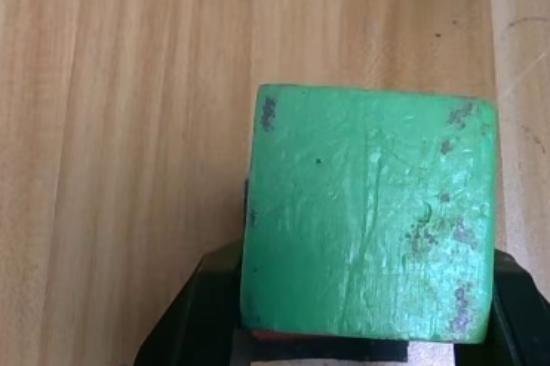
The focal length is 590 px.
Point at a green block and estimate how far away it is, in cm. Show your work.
Position in the image: (369, 233)
Endpoints: (246, 205), (496, 223)
Apparent span = √((496 − 246)² + (223 − 205)²) = 251 px
Actual span ≈ 3.9 cm
Distance from the camera = focal length × actual span ÷ apparent span = 590 × 3.9 ÷ 251 = 9.2 cm
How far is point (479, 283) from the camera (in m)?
0.089
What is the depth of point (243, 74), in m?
0.188
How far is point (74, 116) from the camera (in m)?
0.183
